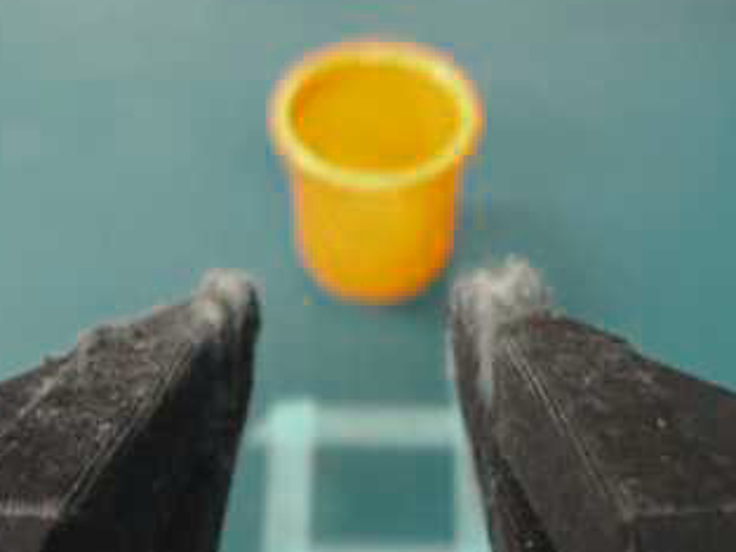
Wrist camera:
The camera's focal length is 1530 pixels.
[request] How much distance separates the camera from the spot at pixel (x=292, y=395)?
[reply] 0.448 metres
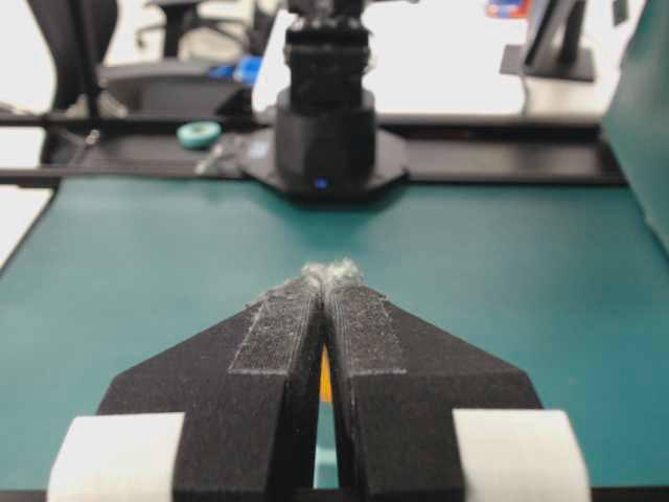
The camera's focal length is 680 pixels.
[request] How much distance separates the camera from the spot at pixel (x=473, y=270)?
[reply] 0.678 metres
